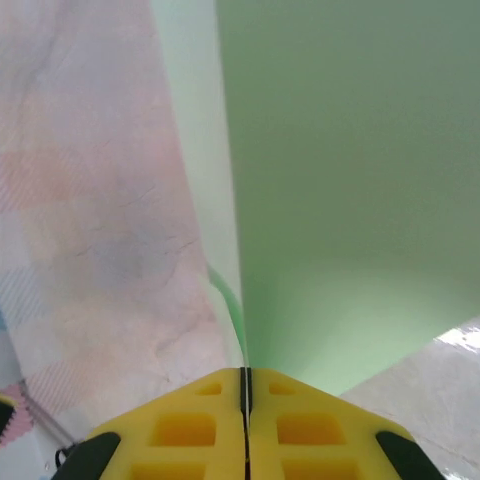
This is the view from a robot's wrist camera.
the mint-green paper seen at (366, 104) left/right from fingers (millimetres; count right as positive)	31
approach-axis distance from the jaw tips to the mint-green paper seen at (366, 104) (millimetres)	38
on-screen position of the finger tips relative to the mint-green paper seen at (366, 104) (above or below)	below
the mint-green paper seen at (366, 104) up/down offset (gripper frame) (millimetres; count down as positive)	-60
